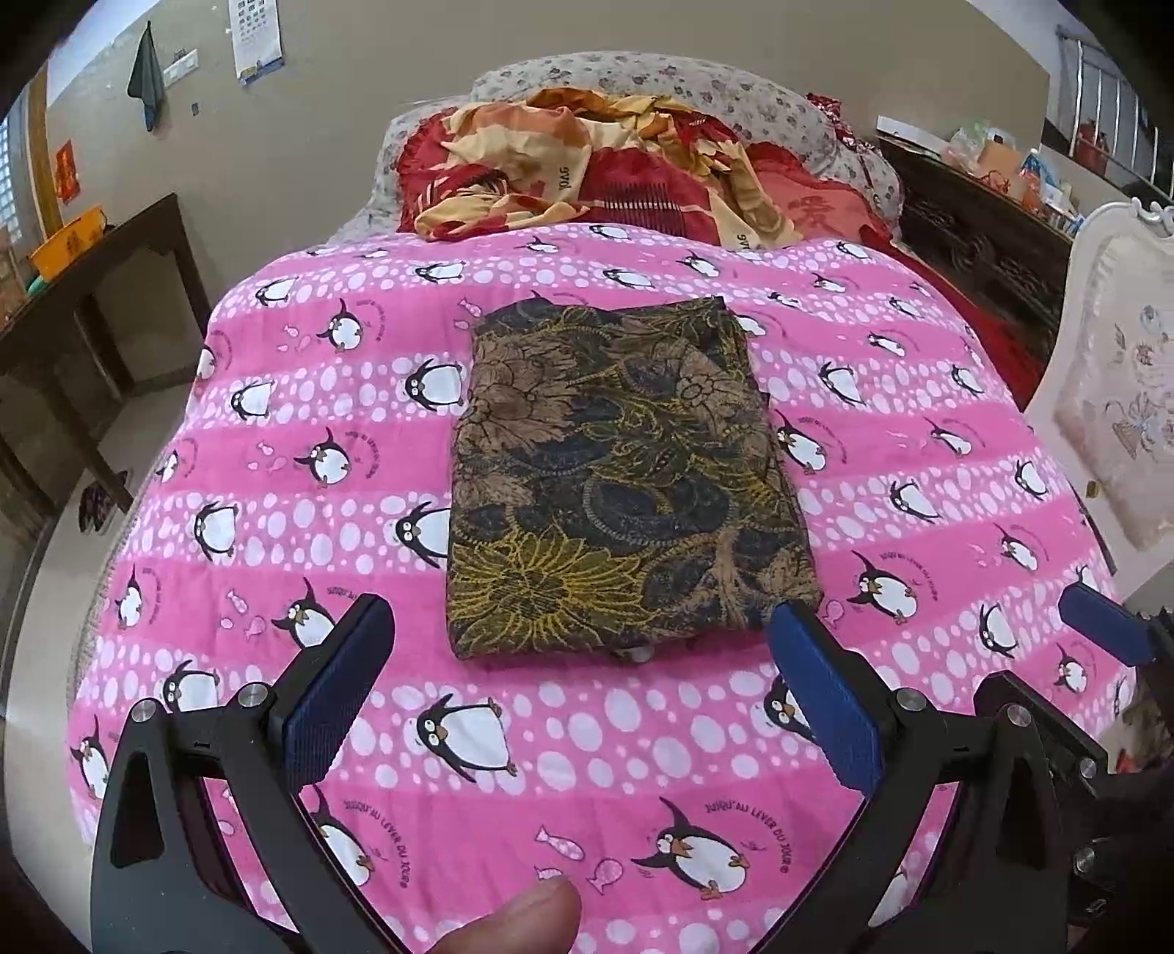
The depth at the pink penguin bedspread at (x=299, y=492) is 0.299 metres.
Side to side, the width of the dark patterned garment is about 0.210 metres.
